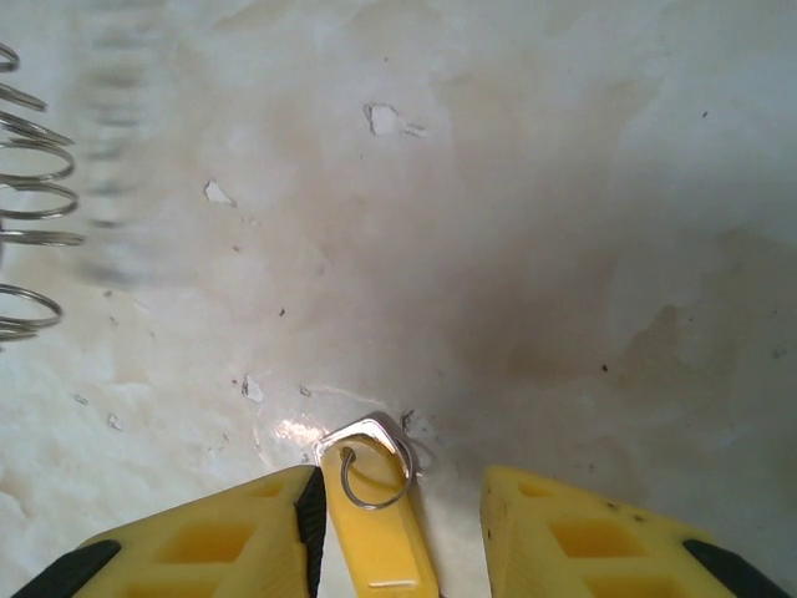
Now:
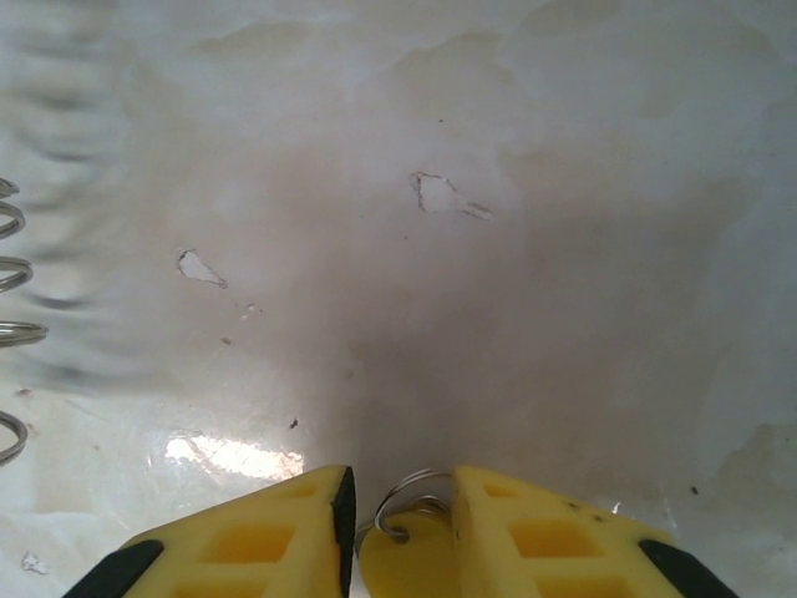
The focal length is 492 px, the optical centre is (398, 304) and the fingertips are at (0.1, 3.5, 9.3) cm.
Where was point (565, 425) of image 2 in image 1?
[489, 310]
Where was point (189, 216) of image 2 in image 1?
[211, 153]
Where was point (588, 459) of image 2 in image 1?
[509, 340]
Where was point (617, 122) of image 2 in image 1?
[527, 42]
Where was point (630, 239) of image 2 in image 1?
[541, 144]
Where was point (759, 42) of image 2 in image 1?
out of view
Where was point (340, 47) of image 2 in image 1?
[314, 10]
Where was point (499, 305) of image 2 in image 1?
[434, 209]
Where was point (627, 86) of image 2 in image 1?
[535, 10]
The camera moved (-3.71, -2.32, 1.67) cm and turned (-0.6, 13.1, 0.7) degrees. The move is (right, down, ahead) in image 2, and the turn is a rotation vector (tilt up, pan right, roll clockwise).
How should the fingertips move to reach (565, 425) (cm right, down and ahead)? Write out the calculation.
In image 1: (489, 310)
Lens distortion: small
With the camera's turn undone = (489, 310) rotated by (0.6, -13.1, -0.7) degrees = (376, 304)
Shift in x = 376 - 565 = -189 px
Pixels from centre = 376 - 398 = -22 px
Depth = (focal length * move right - pixels from centre * move ahead) / shift = (492 * (-3.71) - (-22) * 1.67) / (-189) = (-1825.32 - (-36.74)) / (-189) = -1788.58 / (-189) = 9.5 cm
Right of the camera = (x - centre x) * depth / focal length = (565 - 398) * 9.5 / 492 = 3.2 cm
Down from the camera = (y - centre y) * depth / focal length = (425 - 304) * 9.5 / 492 = 2.3 cm
Offset = (right, down, depth) - fingertips = (3.2, 2.3, 9.5) - (0.1, 3.5, 9.3) = (3.1, -1.2, 0.2) cm
Between the fingers? maybe
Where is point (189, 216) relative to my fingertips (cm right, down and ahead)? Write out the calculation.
In image 1: (211, 153)
Lens distortion: small
With the camera's turn undone = (211, 153) rotated by (0.6, -13.1, -0.7) degrees = (64, 131)
Shift in x = 64 - 189 = -125 px
Pixels from centre = 64 - 398 = -334 px
Depth = (focal length * move right - pixels from centre * move ahead) / shift = (492 * (-3.71) - (-334) * 1.67) / (-125) = (-1825.32 - (-557.78)) / (-125) = -1267.54 / (-125) = 10.1 cm
Right of the camera = (x - centre x) * depth / focal length = (189 - 398) * 10.1 / 492 = -4.3 cm
Down from the camera = (y - centre y) * depth / focal length = (216 - 304) * 10.1 / 492 = -1.8 cm
Offset = (right, down, depth) - fingertips = (-4.3, -1.8, 10.1) - (0.1, 3.5, 9.3) = (-4.4, -5.3, 0.8) cm
Between the fingers? no
